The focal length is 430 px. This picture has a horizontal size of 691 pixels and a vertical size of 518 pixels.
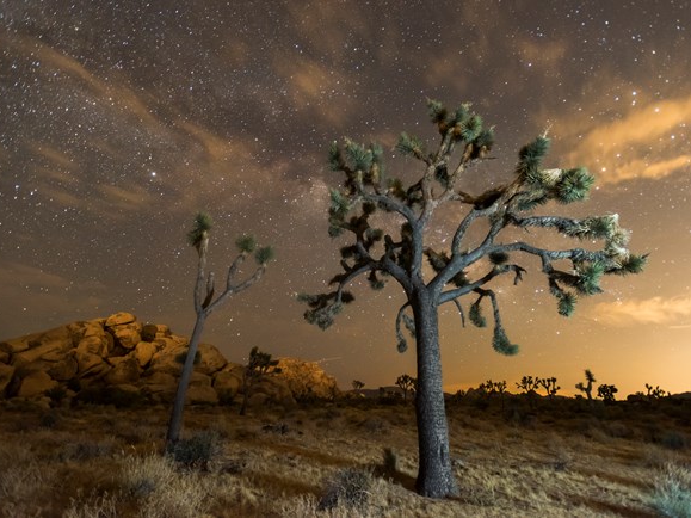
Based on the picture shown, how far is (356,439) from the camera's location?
13.0 m

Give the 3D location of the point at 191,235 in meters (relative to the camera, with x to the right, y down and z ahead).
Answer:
(-4.58, -0.70, 12.79)

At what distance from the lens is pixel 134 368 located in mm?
35319

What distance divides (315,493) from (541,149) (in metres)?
7.67

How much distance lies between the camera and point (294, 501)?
5.86 meters

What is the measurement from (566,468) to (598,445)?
208 inches

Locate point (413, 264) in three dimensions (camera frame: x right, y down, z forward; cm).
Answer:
(137, 10, 856)

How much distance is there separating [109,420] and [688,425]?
25313mm

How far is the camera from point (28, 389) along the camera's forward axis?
29118 mm

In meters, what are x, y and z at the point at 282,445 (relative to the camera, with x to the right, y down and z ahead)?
(-1.67, 4.94, 11.32)

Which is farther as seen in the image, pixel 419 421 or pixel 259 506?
pixel 419 421

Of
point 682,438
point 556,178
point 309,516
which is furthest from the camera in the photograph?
point 682,438

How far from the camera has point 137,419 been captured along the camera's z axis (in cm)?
1796

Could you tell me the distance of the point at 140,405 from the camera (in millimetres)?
27753

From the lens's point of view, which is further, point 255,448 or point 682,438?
point 682,438

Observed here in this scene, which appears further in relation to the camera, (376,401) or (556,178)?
(376,401)

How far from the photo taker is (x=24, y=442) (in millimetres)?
10338

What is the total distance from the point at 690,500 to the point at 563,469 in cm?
289

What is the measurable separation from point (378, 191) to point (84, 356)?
34.6m

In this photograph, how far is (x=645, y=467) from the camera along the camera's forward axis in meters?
10.4

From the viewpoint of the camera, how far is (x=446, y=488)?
276 inches

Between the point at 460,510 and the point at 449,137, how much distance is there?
23.8ft

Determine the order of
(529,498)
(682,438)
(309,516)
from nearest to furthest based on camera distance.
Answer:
1. (309,516)
2. (529,498)
3. (682,438)
